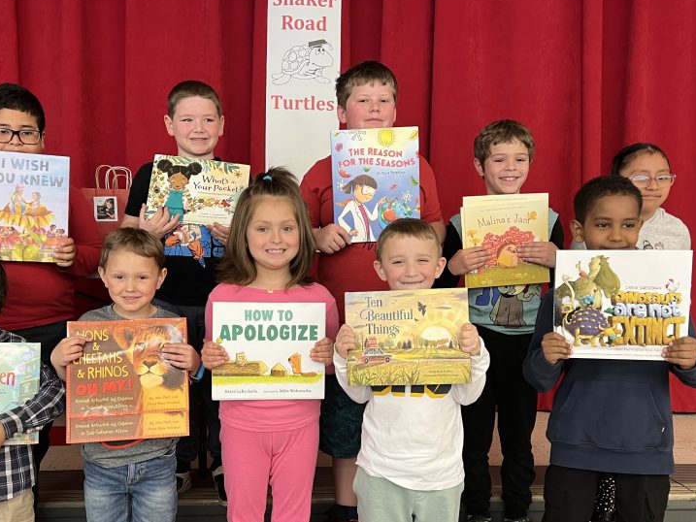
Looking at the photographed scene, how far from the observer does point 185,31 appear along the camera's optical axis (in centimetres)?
371

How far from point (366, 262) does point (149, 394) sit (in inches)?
32.5

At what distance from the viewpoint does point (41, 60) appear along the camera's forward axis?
3708mm

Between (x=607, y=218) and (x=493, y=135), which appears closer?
(x=607, y=218)

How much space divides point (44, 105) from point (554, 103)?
2.86m

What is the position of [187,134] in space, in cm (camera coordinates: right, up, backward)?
(-57, 44, -236)

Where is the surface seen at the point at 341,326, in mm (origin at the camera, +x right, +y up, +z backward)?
(-21, -199, -2011)

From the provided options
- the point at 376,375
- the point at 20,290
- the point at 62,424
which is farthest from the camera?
the point at 62,424

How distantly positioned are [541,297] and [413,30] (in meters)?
2.05

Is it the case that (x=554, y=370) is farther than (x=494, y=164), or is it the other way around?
(x=494, y=164)

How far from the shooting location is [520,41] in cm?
388

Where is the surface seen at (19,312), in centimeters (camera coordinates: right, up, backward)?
(-113, -18, -224)

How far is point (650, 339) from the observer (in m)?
1.90

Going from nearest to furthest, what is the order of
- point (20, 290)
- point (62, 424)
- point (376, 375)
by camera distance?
1. point (376, 375)
2. point (20, 290)
3. point (62, 424)

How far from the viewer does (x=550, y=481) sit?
202 cm

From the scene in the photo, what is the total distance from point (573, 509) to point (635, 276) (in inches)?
28.0

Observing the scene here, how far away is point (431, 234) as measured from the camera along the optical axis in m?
1.99

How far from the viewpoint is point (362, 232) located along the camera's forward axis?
224 centimetres

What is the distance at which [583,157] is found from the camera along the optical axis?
3.87m

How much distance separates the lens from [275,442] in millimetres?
1976

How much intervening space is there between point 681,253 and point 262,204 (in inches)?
47.2

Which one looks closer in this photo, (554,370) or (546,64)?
(554,370)

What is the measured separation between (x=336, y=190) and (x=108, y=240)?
0.76 metres
